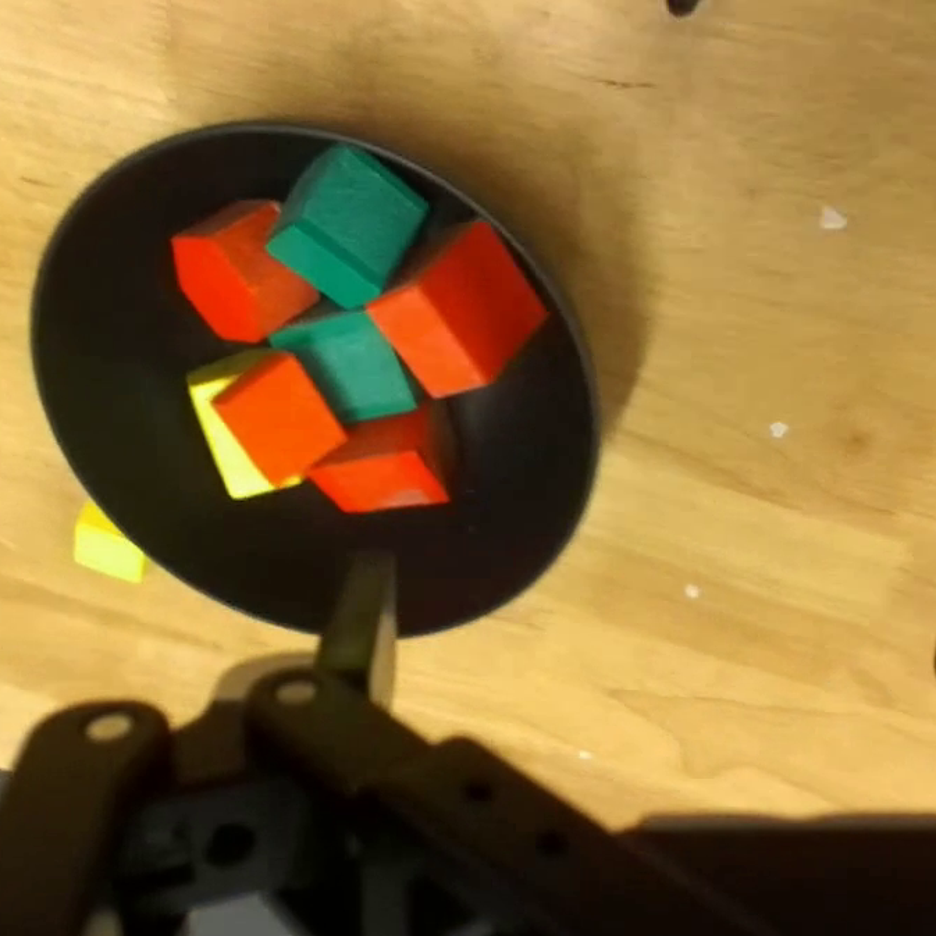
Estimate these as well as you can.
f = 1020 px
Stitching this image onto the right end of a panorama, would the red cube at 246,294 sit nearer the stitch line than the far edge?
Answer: Yes.
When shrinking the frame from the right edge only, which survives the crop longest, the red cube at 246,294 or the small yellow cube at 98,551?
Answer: The small yellow cube.
